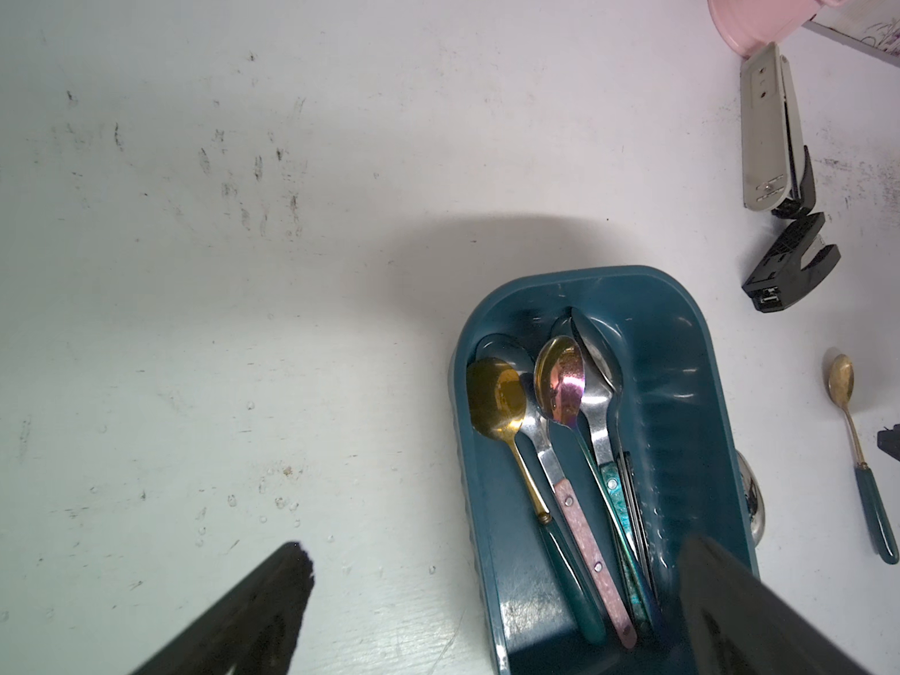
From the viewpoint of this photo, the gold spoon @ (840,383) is 14.6 inches away.
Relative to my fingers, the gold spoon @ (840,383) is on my right.
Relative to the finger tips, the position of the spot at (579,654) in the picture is lower.
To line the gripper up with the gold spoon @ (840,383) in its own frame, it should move 12.9 inches to the right and 4.5 inches down.
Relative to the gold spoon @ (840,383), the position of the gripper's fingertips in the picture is lower.
